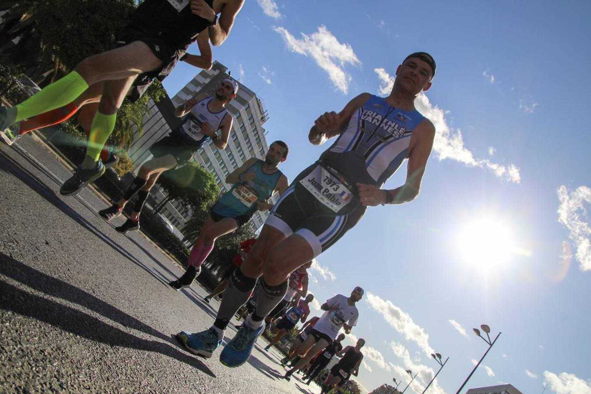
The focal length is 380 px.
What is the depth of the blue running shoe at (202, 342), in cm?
234.0
